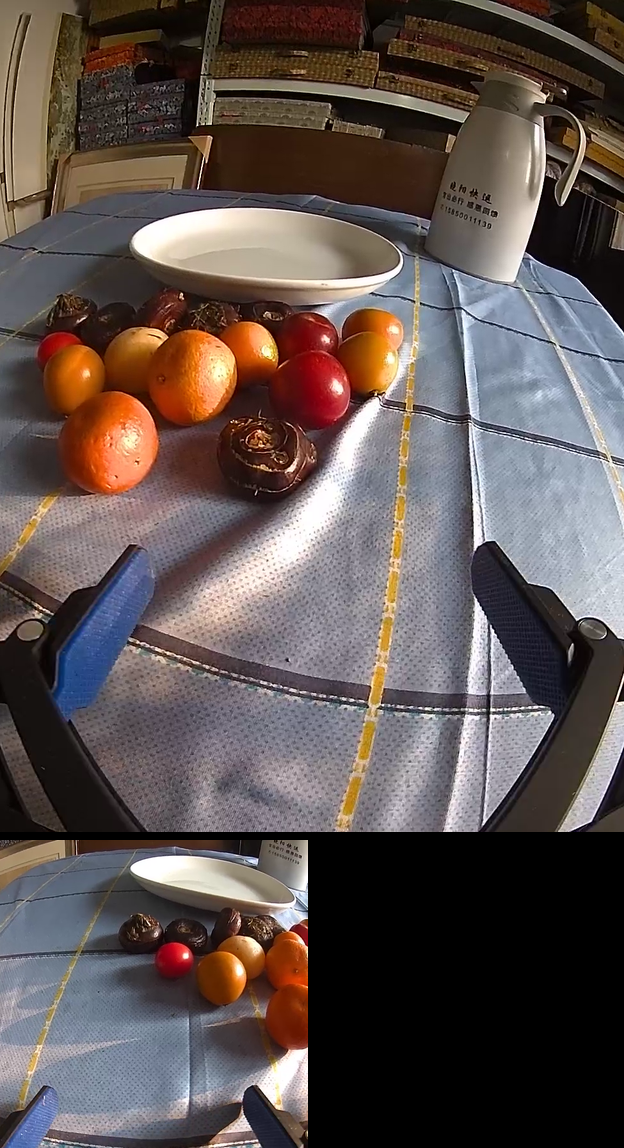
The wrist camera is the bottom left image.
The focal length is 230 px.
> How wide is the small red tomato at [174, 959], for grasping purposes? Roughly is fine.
31mm
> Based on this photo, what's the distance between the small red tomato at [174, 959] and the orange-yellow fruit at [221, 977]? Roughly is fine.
40mm
